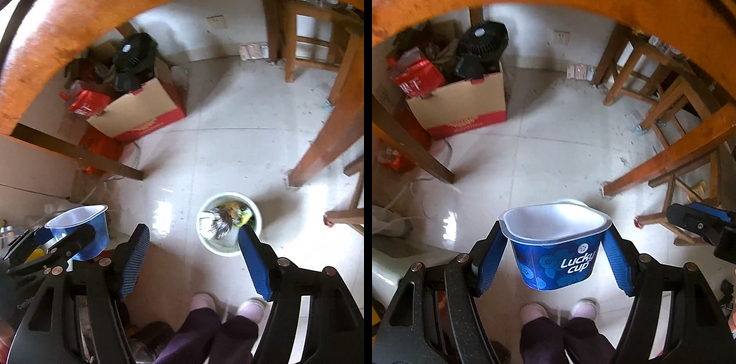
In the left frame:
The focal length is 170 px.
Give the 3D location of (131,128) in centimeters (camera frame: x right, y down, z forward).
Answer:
(-24.4, -25.7, 77.2)

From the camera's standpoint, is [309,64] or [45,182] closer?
[309,64]

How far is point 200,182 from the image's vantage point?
698mm

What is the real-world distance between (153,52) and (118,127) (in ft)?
1.226

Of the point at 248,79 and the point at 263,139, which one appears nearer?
the point at 263,139

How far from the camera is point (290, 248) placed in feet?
1.655

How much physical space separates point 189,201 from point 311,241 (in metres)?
0.518

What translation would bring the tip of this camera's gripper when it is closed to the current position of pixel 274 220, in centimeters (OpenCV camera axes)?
(32.5, 10.3, 42.3)

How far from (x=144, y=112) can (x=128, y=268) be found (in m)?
0.707

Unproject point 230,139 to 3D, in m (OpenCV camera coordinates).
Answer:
(0.198, -0.175, 0.679)

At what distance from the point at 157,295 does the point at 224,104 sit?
3.117 feet

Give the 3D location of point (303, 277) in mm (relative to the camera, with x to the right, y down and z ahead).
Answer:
(58, 46, 58)

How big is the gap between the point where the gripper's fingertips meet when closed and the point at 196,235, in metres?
0.563

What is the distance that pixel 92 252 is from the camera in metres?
0.151

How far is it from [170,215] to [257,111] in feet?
1.929

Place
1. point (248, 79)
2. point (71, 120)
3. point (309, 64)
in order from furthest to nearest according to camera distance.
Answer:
point (71, 120) → point (248, 79) → point (309, 64)

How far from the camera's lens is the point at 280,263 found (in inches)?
2.75

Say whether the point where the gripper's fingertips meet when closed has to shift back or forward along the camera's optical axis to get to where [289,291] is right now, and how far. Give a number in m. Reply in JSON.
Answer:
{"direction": "back", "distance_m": 0.077}

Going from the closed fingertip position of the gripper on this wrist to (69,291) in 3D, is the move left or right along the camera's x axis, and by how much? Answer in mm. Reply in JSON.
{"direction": "left", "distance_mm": 64}

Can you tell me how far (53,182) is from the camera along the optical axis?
2.591 feet

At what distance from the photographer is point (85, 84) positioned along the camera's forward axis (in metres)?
0.518

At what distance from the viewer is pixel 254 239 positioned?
0.094 metres

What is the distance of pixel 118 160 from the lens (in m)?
0.898

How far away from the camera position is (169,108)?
69.4cm

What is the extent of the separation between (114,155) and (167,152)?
0.997ft

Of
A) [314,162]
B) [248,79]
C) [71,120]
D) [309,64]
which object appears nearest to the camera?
[314,162]

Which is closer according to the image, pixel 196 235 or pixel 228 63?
pixel 196 235
